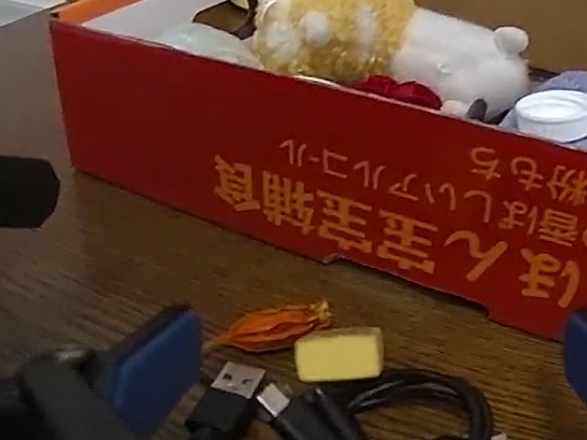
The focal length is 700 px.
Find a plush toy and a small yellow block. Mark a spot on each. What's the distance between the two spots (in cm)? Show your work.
Plush toy: at (376, 39), depth ≈ 31.7 cm
Small yellow block: at (338, 357), depth ≈ 16.9 cm
Offset in the image plane ≈ 10.3 cm
Depth offset = 31.7 - 16.9 = 14.8 cm
Total distance = sqrt(offset in the image plane^2 + depth offset^2) = sqrt(10.3^2 + 14.8^2) = 18.0 cm
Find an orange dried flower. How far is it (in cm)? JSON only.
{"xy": [273, 329], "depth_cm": 19.9}
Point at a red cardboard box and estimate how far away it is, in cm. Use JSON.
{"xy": [385, 217], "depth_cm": 21.8}
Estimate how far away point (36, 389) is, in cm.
7.6
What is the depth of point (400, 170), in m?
0.21
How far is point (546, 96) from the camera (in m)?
0.26
